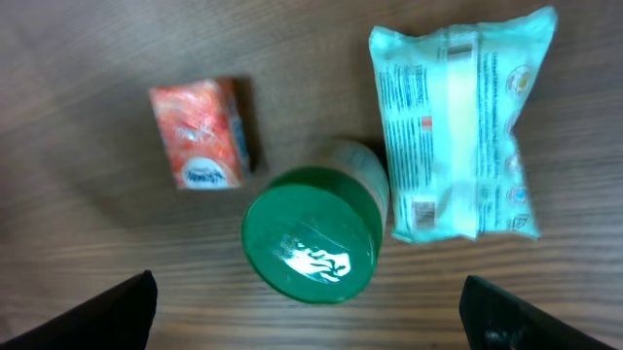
If the camera's far clipping plane were pulled steadily inward, which of the green-lidded jar or the red snack packet located at (198, 118) would get clipped first?
The red snack packet
To crop the red snack packet located at (198, 118) out of this picture while leaving the green-lidded jar in, which edge, right or left, should the crop come from?
Left
Suppose the robot wants the teal packet located at (455, 74) dead centre in its view. Should it rotate the camera right or left?
Right
After mirroring the image left-to-right, on which side of the gripper, right or left, would the teal packet located at (455, 74) sit?
Left
If the arm is centered on the red snack packet located at (198, 118) and needs to be centered on the green-lidded jar, does it move left or right in the camera view?
Right
Starting at the camera, which would the arm touch after the shorter straight move, the green-lidded jar or the red snack packet located at (198, 118)?
The green-lidded jar
